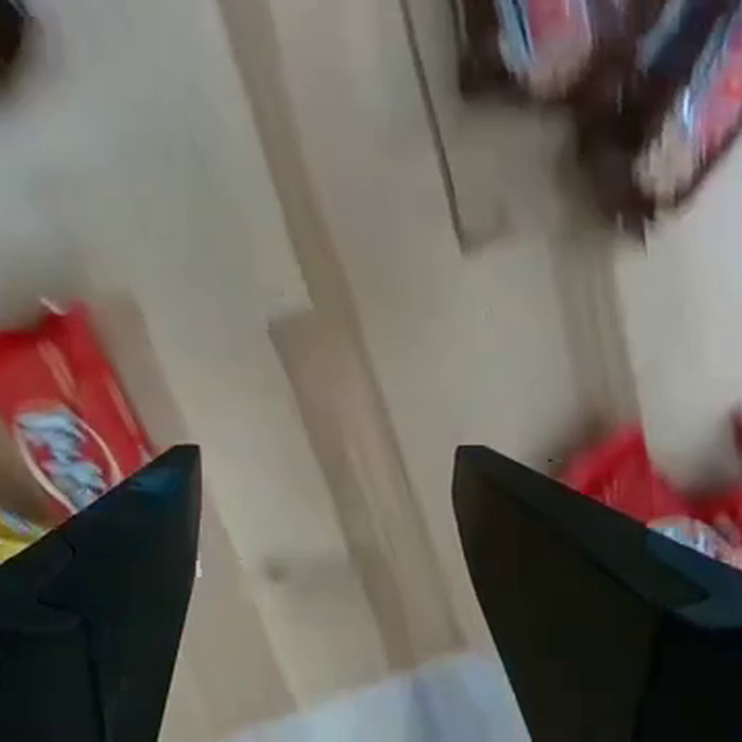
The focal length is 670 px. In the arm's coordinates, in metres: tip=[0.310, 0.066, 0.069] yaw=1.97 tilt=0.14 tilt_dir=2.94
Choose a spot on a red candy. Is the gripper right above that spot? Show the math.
Red candy: pixel (40, 363)
Going straight down, the gripper lands at: (299, 371)
Error right in the image: about -0.066 m
Error up in the image: about 0.006 m
Image right, in the arm's axes = (cos(yaw), sin(yaw)) = (cos(1.97), sin(1.97)) = (-0.389, 0.921)
Image up, in the arm's axes = (-sin(yaw), cos(yaw)) = (-0.921, -0.389)
Move = error right * image right + error up * image up = -0.066 * (-0.389, 0.921) + 0.006 * (-0.921, -0.389) = (0.020, -0.063) m
Goal = tip + move = (0.310, 0.066) + (0.020, -0.063) = (0.330, 0.003) m
Length of the move = sqrt(0.020^2 + (-0.063)^2) = 0.066 m
Lined up (within 0.02 m)? 0.066 >= 0.02, so no
